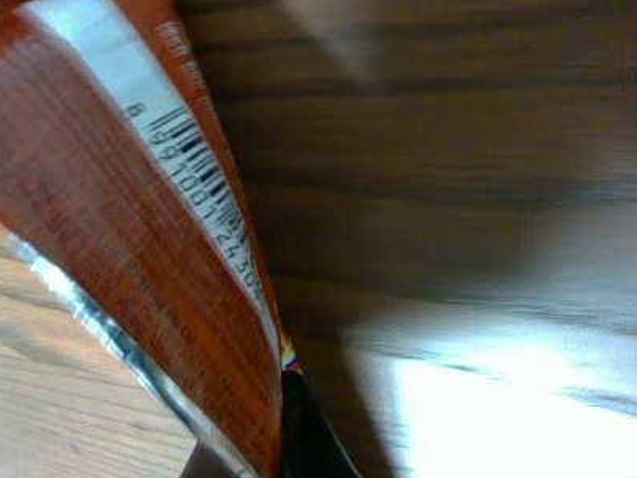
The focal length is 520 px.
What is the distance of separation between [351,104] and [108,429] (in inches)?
4.75

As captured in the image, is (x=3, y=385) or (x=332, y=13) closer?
(x=332, y=13)

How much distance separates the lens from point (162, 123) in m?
0.07

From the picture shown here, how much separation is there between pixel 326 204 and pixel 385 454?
0.06 meters

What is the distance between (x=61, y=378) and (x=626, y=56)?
0.483 feet

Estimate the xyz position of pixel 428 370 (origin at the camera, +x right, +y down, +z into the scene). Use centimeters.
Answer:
(1.9, 2.4, 9.7)

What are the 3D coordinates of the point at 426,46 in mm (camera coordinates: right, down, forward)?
(14, -26, 72)

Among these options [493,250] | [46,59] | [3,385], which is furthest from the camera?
[3,385]

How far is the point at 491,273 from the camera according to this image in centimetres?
8.4

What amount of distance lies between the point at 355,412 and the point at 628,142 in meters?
0.07

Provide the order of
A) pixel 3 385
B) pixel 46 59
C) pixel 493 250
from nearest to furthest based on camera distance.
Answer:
pixel 46 59 < pixel 493 250 < pixel 3 385

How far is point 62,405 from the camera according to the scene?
14.8cm

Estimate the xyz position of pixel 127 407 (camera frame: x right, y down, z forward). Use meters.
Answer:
(-0.052, 0.046, 0.136)

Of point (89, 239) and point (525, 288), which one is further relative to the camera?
point (525, 288)

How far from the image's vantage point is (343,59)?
76 mm

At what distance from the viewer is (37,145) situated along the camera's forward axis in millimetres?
57

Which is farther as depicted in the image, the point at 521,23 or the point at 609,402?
the point at 609,402

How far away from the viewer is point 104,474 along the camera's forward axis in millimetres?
158

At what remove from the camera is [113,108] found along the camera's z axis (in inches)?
2.52

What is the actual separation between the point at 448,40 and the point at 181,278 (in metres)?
0.05

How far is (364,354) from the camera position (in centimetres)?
10.0

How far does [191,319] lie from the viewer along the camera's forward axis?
0.223 ft

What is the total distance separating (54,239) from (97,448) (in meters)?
0.12
